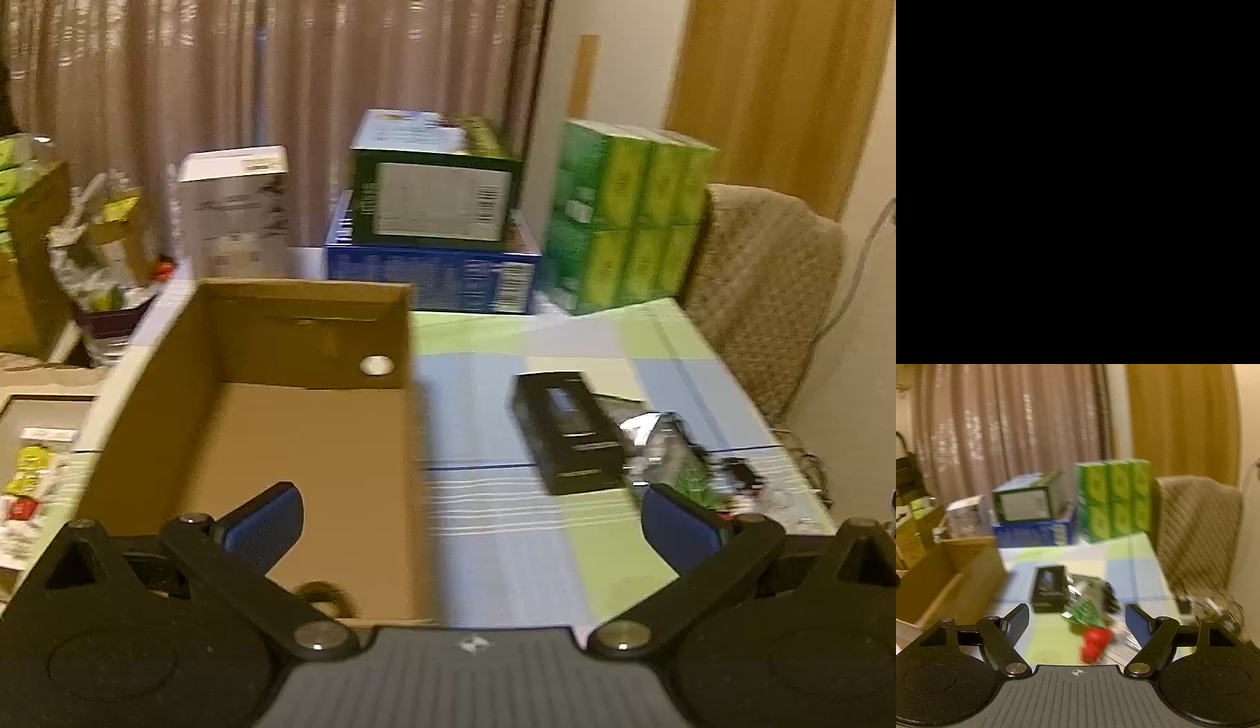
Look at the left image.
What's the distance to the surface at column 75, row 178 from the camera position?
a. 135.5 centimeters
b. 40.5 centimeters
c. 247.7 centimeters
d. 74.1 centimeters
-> a. 135.5 centimeters
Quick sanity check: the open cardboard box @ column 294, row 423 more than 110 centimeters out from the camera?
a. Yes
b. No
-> b. No
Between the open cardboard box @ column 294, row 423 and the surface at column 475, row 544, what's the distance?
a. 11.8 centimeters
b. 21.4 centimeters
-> b. 21.4 centimeters
